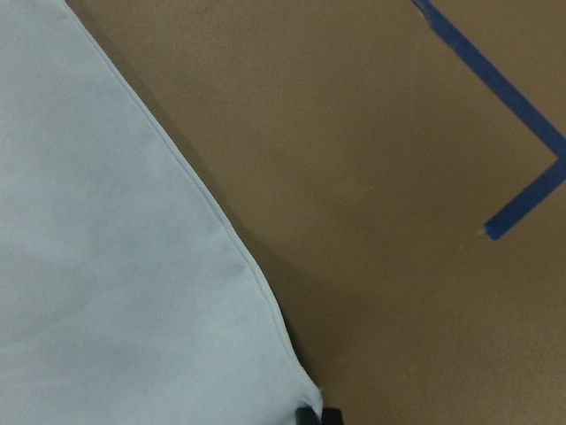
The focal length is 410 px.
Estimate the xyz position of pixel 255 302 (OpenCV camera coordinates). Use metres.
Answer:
(-0.015, 0.047, 0.210)

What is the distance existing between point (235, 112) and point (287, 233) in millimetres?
73

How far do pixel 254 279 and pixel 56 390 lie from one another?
11.8cm

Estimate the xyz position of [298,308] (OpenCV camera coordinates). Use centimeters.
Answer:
(0.7, 5.0, 21.0)

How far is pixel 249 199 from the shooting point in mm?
219

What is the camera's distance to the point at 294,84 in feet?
0.741

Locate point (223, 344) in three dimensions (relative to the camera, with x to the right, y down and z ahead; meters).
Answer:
(-0.031, 0.068, 0.208)

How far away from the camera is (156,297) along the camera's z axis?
21.4 cm

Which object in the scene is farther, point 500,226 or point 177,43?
point 177,43

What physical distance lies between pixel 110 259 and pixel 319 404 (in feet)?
0.425

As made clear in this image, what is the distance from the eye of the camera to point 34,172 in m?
0.227

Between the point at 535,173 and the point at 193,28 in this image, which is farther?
the point at 193,28

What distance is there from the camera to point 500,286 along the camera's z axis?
206mm

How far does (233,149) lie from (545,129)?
16.5 cm

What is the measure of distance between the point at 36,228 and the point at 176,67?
11.7 cm

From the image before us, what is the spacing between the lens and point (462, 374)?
201 mm

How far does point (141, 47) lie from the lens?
23.4cm

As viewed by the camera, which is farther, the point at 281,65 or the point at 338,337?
the point at 281,65

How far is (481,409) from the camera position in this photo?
0.652 feet

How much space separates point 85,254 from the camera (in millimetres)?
219

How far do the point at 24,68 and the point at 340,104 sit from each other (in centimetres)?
18.3
